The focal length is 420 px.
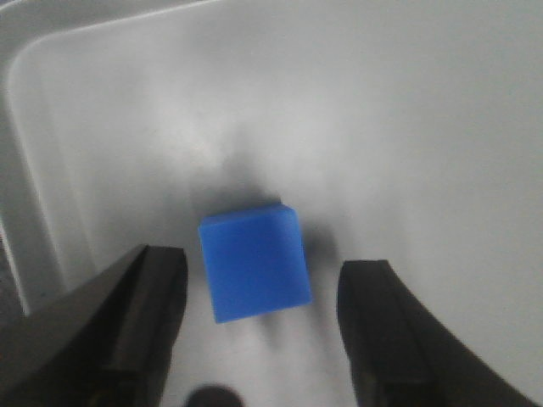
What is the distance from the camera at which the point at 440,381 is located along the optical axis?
6.8 centimetres

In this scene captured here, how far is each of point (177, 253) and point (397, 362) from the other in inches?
2.53

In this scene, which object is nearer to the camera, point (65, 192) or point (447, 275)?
point (65, 192)

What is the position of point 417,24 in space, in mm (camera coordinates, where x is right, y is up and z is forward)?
(69, 73, 192)

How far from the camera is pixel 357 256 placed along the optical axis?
0.196 meters

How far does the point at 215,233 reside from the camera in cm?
14.3

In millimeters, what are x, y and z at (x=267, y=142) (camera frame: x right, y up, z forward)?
(1, 19, 185)

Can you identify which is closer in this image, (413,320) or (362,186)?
(413,320)

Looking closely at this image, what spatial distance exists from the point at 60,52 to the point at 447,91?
0.172 meters

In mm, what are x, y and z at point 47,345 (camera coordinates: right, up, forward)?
(-36, -26, 69)

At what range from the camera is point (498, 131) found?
202 millimetres

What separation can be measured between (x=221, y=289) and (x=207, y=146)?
6.6 cm

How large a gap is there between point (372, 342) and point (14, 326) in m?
0.065

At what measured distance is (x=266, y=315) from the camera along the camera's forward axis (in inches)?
7.59

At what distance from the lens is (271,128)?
185 millimetres

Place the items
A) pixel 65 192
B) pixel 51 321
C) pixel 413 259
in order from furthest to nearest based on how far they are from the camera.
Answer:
pixel 413 259
pixel 65 192
pixel 51 321

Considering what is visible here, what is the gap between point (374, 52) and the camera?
189 millimetres

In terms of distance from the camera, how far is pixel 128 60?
17.8cm

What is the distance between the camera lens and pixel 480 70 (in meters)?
0.199

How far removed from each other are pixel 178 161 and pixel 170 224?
0.091 ft

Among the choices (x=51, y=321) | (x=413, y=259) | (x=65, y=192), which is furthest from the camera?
(x=413, y=259)

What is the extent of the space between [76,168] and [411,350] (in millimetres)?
152

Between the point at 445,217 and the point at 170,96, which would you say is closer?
the point at 170,96
